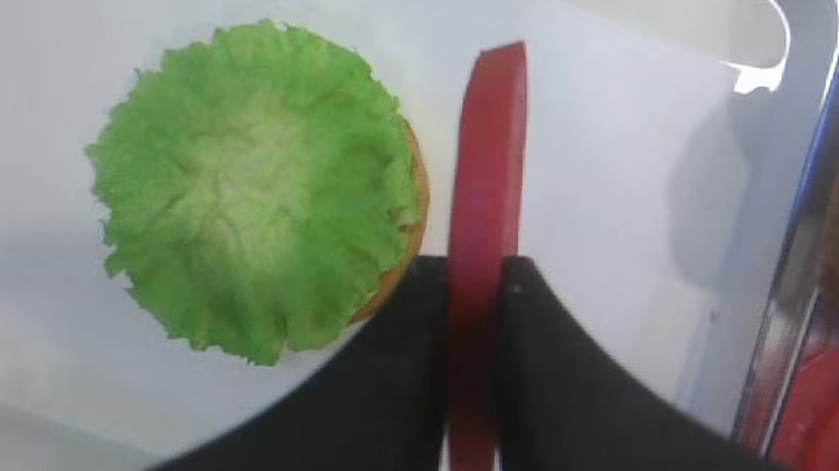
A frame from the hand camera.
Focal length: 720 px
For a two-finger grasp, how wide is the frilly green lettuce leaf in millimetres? Roughly 114 millimetres.
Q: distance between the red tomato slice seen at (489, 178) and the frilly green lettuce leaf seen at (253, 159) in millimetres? They're about 166 millimetres apart.
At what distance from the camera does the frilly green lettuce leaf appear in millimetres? Maybe 254 millimetres.
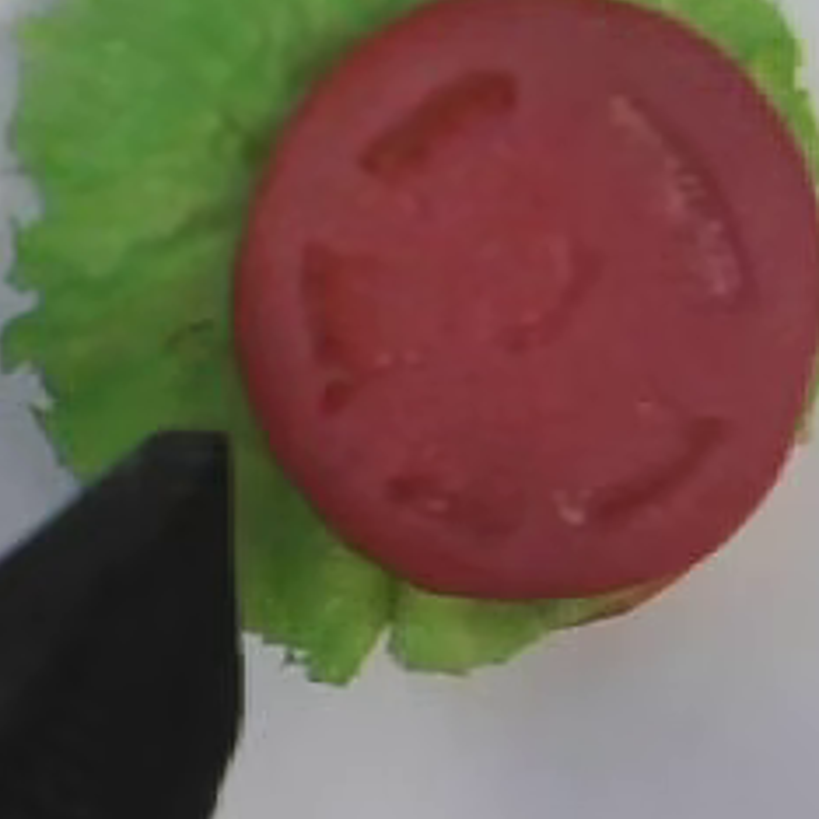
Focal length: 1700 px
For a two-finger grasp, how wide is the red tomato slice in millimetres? Roughly 77 millimetres.
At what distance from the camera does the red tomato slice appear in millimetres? Maybe 224 millimetres.
